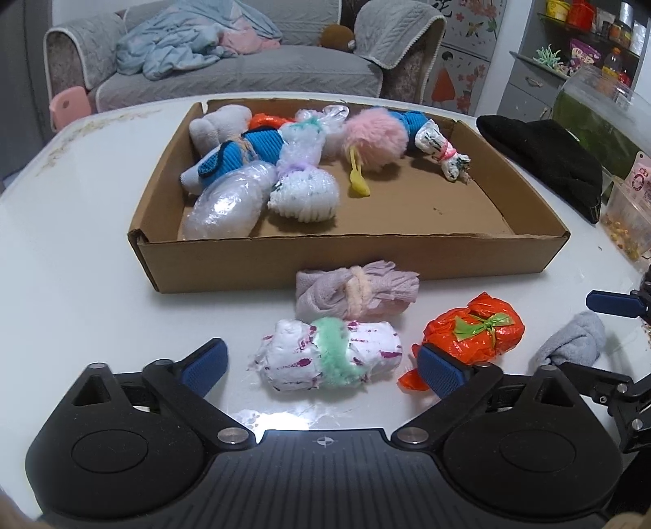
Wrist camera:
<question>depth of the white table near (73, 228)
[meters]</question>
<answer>Its depth is about 0.205 meters.</answer>
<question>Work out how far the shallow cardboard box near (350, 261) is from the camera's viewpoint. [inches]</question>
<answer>About 6.9 inches from the camera.</answer>
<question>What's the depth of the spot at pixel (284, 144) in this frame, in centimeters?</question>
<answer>Depth: 22.3 centimeters.</answer>
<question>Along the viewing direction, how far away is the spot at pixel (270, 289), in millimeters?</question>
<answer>It's about 191 millimeters away.</answer>
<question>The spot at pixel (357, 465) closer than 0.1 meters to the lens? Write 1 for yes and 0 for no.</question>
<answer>1</answer>
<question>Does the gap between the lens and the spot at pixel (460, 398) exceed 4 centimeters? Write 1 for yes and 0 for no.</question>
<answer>1</answer>
